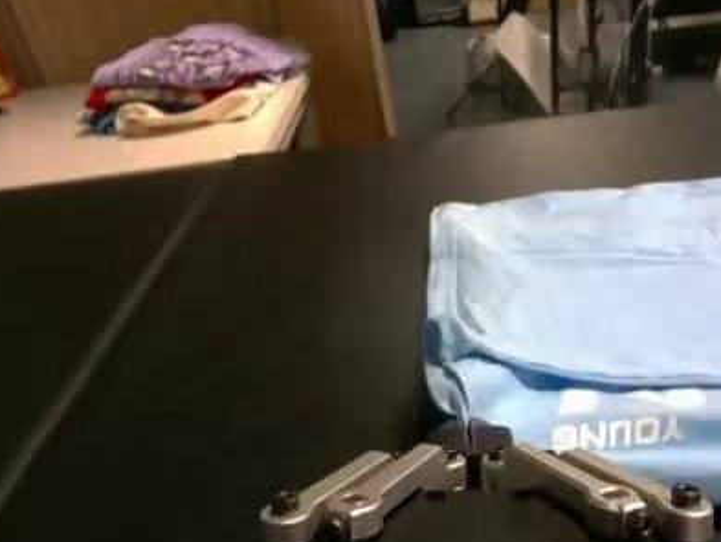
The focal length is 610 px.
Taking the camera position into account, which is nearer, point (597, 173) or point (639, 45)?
point (597, 173)

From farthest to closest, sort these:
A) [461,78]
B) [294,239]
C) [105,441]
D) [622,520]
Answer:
[461,78] > [294,239] > [105,441] > [622,520]

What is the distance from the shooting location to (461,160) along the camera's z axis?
0.564m

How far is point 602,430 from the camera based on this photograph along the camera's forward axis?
0.250 meters

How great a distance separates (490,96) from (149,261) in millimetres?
3404

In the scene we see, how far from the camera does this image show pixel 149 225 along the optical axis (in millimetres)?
552

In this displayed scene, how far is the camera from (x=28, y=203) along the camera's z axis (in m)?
0.650

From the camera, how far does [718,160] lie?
474mm

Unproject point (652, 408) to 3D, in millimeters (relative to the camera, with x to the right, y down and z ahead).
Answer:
(128, 60, 247)

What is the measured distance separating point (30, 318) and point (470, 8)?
5.823 metres

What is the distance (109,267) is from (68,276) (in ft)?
0.098

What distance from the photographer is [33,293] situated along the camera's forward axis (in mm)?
476

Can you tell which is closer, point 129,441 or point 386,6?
point 129,441

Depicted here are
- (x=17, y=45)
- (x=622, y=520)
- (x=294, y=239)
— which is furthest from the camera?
(x=17, y=45)

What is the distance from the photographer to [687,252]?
347mm

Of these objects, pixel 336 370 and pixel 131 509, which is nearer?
pixel 131 509

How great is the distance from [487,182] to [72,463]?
14.22 inches

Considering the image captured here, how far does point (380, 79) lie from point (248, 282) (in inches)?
27.37

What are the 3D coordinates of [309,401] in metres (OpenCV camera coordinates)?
(-0.025, 0.066, 0.310)

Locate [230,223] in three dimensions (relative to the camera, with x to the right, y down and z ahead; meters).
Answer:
(-0.107, -0.039, 0.528)

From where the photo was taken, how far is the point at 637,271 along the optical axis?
0.337 metres

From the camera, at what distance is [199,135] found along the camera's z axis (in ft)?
2.586

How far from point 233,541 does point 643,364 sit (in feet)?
0.637
